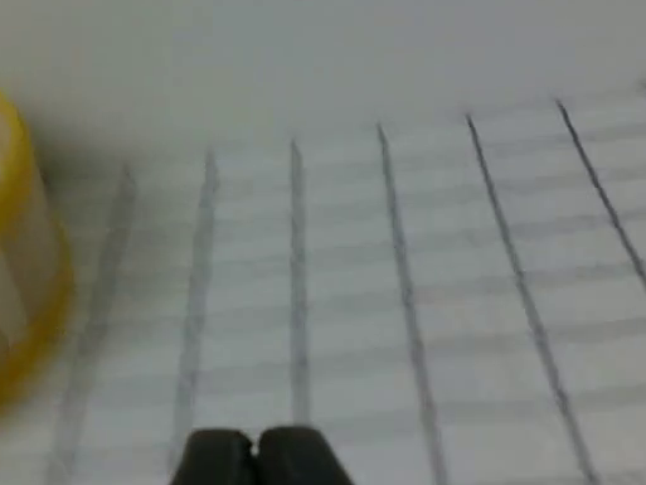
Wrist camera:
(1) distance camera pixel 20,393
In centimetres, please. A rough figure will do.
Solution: 47 cm.
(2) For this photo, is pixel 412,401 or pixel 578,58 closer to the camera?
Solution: Pixel 412,401.
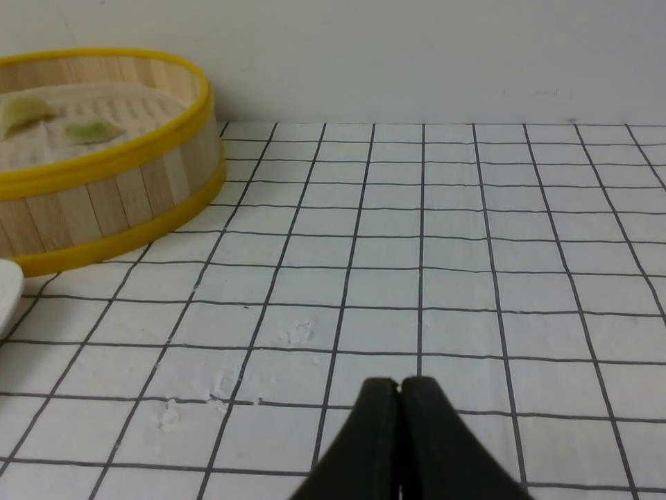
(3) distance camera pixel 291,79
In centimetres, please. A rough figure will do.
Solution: 60 cm.
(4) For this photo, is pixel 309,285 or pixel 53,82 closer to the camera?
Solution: Pixel 309,285.
